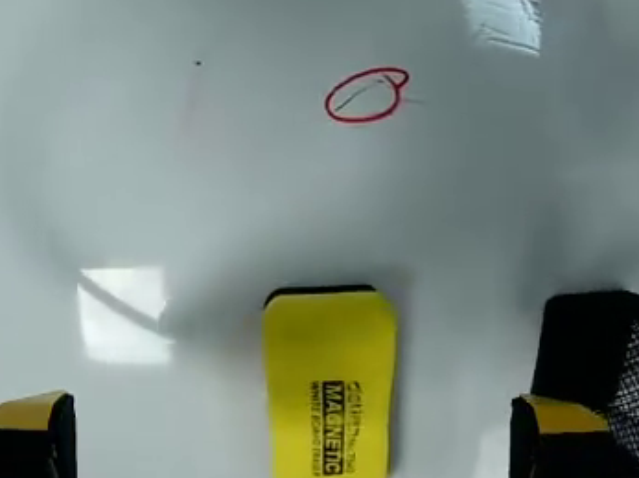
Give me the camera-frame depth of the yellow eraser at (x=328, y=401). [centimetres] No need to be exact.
14 centimetres
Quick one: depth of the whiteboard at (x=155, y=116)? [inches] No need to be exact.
6 inches
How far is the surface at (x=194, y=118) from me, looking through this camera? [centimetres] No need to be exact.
16 centimetres
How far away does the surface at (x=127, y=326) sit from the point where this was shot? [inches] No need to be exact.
6 inches
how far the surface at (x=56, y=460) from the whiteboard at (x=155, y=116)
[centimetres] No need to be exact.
14 centimetres
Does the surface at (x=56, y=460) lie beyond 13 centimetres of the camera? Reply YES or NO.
NO
